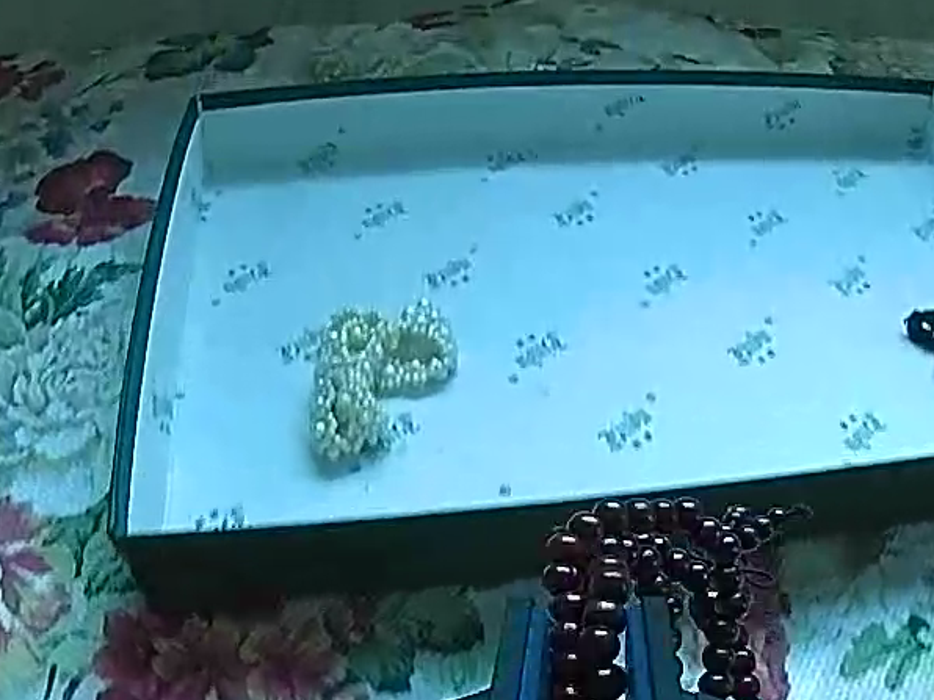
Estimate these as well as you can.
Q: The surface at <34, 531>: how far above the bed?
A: around 0.0 in
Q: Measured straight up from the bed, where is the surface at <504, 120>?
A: around 0.6 in
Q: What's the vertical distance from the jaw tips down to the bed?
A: around 4.2 in
